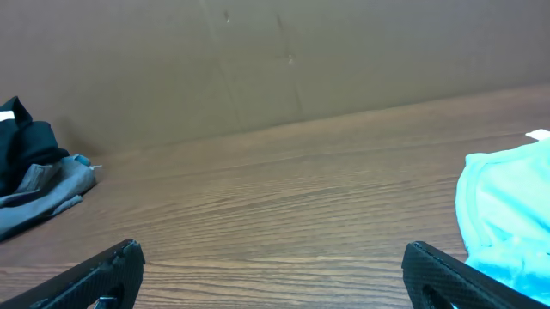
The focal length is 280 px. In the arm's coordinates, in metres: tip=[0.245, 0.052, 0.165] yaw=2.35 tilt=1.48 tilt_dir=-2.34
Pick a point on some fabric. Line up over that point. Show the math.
Fabric: pixel (503, 189)
Spot straight below the gripper: below the image
Error right in the image ≈ 0.227 m
Error up in the image ≈ 0.189 m
Image right, in the arm's axes = (cos(yaw), sin(yaw)) = (cos(2.35), sin(2.35)) = (-0.703, 0.711)
Image up, in the arm's axes = (-sin(yaw), cos(yaw)) = (-0.711, -0.703)
Move = error right × image right + error up × image up = 0.227 × (-0.703, 0.711) + 0.189 × (-0.711, -0.703) = (-0.294, 0.029) m
Goal = tip + move = (0.245, 0.052) + (-0.294, 0.029) = (-0.049, 0.081) m
Distance to move = √((-0.294)² + 0.029²) = 0.295 m
Lined up already (within 0.02 m)? 0.295 ≥ 0.02, so no
